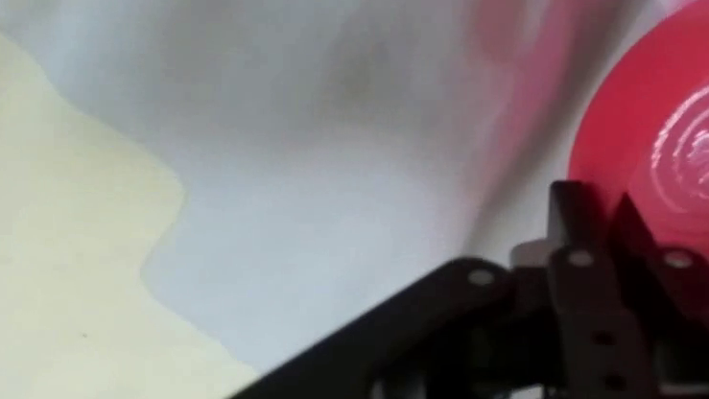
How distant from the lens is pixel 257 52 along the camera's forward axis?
153 millimetres

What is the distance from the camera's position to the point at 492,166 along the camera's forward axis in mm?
191

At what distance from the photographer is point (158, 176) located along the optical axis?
0.554 feet

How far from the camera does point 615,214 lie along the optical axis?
0.469 feet

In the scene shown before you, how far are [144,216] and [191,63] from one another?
0.139ft

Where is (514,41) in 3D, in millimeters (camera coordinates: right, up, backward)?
(40, 39, -170)

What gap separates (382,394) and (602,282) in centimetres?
4.3

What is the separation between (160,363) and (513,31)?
0.134 m

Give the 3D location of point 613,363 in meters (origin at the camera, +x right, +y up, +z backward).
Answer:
(0.034, -0.022, -0.090)

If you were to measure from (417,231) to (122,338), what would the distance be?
8.4 cm

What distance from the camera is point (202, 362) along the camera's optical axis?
212mm

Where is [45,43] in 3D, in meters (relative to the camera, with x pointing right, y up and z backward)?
(-0.064, 0.033, -0.157)

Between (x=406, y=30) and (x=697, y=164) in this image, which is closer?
(x=406, y=30)

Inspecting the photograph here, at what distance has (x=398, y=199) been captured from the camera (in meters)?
0.185

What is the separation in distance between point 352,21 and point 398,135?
0.032 metres

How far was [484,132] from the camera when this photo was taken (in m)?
0.182

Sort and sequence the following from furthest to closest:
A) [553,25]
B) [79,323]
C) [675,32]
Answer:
1. [79,323]
2. [553,25]
3. [675,32]

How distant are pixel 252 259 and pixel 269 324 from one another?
2.7 centimetres

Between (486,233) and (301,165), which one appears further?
(486,233)

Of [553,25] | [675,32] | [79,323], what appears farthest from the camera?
[79,323]

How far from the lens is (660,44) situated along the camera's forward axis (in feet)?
0.502

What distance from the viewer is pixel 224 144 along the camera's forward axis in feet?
0.541
